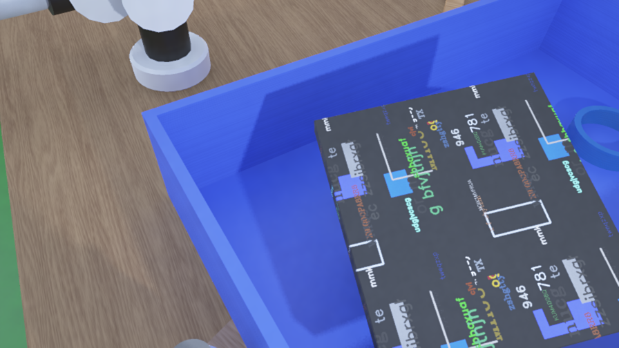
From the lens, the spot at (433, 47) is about 55 cm away.
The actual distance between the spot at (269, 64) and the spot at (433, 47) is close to 23 cm.
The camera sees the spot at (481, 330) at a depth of 31 cm.
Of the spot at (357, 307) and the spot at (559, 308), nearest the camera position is the spot at (559, 308).
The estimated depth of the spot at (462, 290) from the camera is 32 cm.
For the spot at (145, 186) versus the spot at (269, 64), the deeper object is the spot at (269, 64).
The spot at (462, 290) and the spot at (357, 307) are 12 cm apart.
